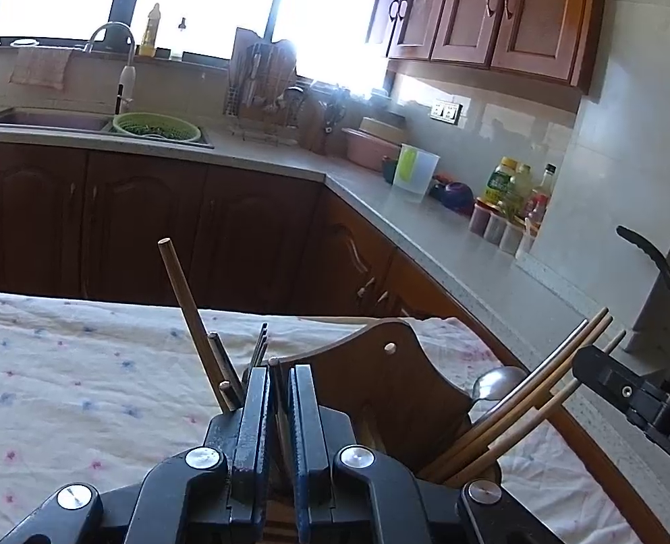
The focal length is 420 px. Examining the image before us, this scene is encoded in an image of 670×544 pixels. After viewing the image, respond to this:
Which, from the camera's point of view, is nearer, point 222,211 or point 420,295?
point 420,295

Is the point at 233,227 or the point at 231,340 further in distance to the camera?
the point at 233,227

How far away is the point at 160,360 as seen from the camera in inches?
15.29

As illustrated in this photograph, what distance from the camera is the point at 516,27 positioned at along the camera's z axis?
0.914 meters

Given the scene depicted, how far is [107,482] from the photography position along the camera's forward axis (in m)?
0.247

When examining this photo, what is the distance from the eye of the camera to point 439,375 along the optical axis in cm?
23.5

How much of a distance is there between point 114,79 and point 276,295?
105.2cm

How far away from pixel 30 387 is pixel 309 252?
3.499 feet

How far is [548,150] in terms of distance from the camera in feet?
3.727

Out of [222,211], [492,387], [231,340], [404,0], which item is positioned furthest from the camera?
[404,0]

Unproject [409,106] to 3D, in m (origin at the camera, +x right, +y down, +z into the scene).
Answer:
(0.372, -0.781, 1.864)

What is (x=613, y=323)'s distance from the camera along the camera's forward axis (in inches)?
28.37

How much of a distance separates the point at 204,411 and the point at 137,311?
0.166m

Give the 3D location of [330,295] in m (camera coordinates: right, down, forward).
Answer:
(-0.011, 0.066, 1.169)

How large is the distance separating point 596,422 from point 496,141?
1.132 metres

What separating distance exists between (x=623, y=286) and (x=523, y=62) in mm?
597

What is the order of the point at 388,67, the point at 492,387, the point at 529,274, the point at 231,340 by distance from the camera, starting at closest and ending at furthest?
1. the point at 492,387
2. the point at 231,340
3. the point at 529,274
4. the point at 388,67

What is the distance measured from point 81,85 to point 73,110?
10.5 cm

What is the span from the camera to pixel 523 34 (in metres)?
0.900

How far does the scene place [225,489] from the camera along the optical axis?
0.072m

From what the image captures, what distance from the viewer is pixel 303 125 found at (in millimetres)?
1579

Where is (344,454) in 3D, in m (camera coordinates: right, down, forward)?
(0.003, 0.037, 0.080)

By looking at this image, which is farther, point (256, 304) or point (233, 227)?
point (256, 304)
